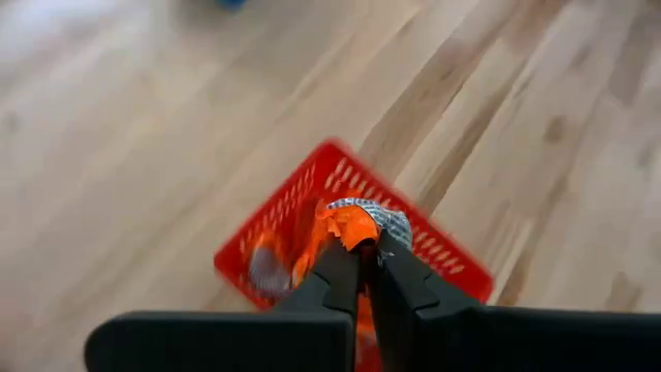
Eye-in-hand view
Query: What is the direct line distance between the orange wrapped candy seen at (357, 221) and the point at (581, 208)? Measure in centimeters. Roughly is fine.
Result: 35 cm
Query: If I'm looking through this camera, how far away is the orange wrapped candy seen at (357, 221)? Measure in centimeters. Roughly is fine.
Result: 10 cm
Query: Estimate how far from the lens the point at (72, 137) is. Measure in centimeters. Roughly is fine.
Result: 25 cm
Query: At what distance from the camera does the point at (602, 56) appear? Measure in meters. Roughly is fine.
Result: 0.43 m
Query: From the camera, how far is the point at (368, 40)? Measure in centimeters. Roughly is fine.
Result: 35 cm
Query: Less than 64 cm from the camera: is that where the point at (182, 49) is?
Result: yes
